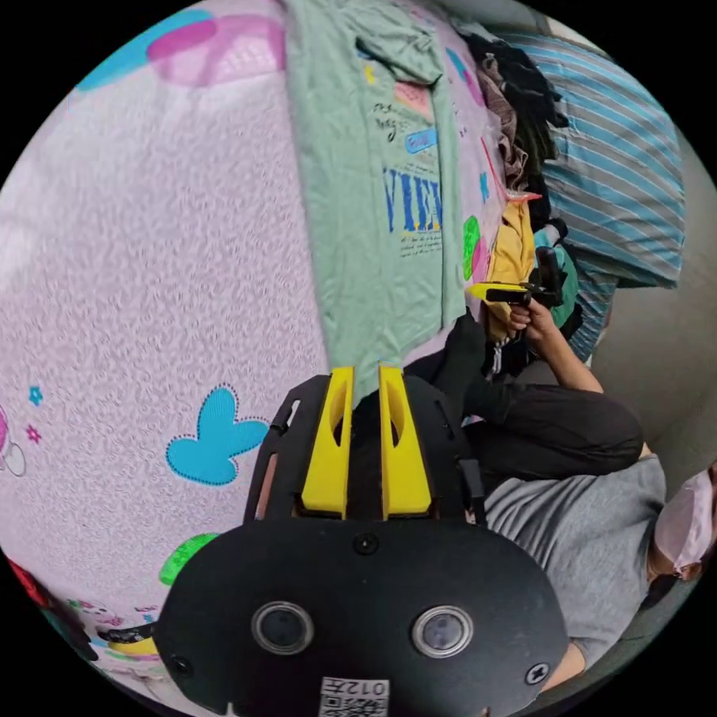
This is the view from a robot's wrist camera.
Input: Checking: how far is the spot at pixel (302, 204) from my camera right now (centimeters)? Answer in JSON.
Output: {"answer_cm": 17.2}
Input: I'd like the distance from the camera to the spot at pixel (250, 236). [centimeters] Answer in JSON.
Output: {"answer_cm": 15.3}
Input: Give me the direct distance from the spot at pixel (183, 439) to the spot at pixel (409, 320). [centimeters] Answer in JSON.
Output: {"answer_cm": 31.9}
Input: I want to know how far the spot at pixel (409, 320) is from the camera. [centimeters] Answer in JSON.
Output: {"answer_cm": 33.6}
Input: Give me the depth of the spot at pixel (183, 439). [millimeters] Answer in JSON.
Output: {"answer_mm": 151}
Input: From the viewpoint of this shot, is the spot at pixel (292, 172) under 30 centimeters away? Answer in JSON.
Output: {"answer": true}
